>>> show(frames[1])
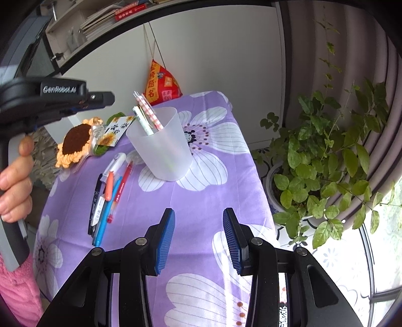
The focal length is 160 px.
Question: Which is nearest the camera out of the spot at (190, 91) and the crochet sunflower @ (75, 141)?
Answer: the crochet sunflower @ (75, 141)

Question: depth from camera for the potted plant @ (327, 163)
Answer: 0.337 m

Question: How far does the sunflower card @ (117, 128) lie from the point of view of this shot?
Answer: 0.360 m

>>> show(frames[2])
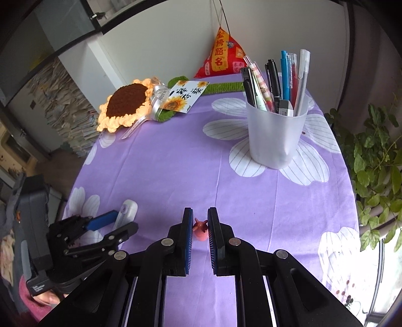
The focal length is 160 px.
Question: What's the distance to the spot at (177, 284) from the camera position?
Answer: 0.151 m

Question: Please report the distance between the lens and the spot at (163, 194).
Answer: 0.226 m

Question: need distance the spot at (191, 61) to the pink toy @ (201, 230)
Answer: 0.629 m

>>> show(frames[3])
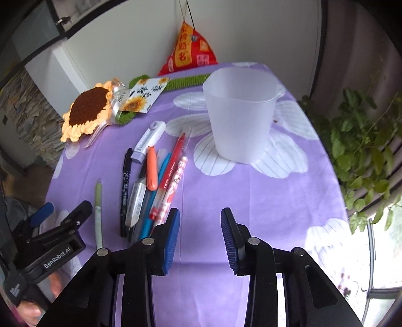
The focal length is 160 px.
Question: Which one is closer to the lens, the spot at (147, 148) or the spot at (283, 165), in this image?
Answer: the spot at (283, 165)

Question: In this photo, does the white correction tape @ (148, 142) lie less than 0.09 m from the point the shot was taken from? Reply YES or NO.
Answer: NO

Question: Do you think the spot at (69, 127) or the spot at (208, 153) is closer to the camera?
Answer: the spot at (208, 153)

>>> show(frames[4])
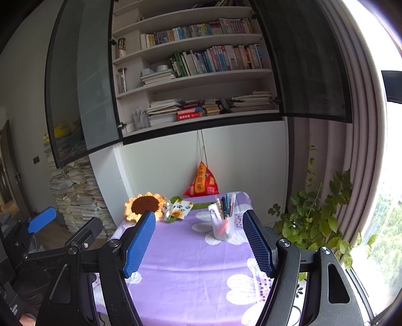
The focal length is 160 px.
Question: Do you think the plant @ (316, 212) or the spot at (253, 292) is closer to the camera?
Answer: the spot at (253, 292)

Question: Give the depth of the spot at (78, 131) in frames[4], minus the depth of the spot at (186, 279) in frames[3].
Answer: 0.763 m

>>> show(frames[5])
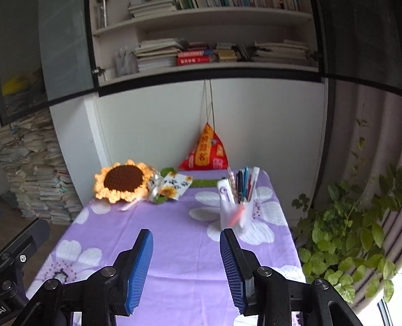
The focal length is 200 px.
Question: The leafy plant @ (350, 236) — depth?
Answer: 0.490 m

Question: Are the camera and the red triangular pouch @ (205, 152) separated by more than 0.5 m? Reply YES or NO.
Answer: YES

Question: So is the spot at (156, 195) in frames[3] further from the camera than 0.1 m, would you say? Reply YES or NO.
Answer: YES

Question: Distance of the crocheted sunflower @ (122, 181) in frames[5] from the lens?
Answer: 0.558 m

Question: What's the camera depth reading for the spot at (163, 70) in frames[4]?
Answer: 0.776 m

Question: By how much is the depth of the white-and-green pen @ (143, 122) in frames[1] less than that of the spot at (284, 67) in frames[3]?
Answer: 0.277 m

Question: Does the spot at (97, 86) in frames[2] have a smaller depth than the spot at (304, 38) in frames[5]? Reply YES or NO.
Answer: YES

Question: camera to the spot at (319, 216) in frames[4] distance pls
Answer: 0.525 m

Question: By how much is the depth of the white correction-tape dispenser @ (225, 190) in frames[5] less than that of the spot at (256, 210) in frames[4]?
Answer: 0.643 m

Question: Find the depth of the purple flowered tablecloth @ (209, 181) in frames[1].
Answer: 0.228 m

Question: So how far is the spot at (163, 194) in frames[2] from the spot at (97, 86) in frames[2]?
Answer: 0.723 m

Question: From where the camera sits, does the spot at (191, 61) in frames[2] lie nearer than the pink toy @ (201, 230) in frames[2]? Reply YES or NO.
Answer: NO

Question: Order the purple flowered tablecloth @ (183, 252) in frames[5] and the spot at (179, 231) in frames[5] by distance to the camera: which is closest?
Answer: the purple flowered tablecloth @ (183, 252) in frames[5]

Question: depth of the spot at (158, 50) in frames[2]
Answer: 0.470 m

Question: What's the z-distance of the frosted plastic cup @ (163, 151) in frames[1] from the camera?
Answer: 0.194 m

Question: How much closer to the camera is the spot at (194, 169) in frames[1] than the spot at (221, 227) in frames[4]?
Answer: 0.200 m

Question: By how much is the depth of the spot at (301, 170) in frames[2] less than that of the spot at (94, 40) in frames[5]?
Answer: 0.524 m

